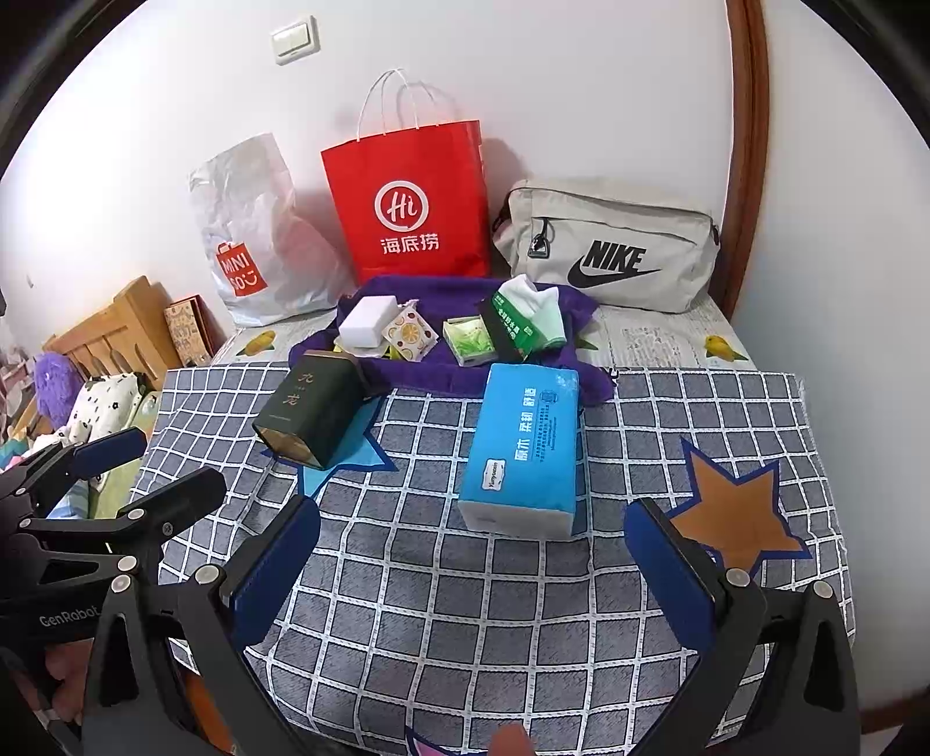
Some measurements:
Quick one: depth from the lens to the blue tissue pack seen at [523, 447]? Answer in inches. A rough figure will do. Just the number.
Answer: 11
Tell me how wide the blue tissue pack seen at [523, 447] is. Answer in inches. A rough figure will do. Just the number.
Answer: 3
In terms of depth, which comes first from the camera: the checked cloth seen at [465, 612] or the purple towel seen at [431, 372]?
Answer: checked cloth
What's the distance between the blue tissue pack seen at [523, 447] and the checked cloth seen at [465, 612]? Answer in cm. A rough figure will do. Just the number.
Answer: 14
